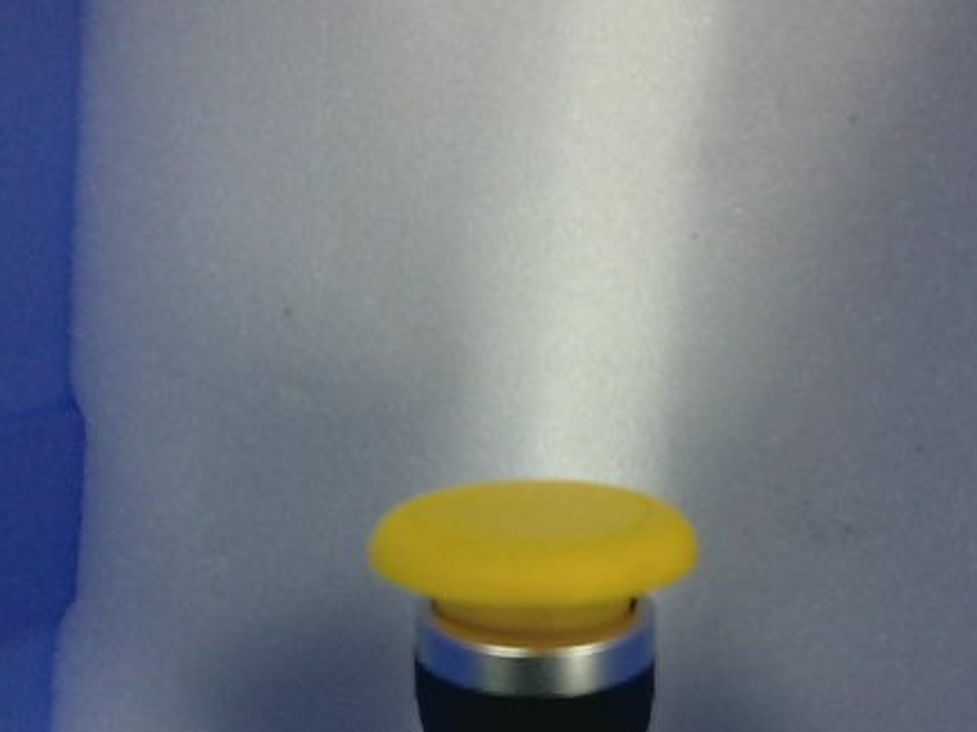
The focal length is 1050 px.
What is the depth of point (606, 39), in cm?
17.5
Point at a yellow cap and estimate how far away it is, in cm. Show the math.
Location: (540, 556)
Opposite edges: (370, 558), (694, 558)
Span in pixels = 694 - 370 = 324 px
True span ~ 4.5 cm
Depth = focal length * true span / span in pixels = 1050 * 4.5 / 324 = 14.6 cm
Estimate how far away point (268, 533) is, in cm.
19.0
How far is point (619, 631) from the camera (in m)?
0.135
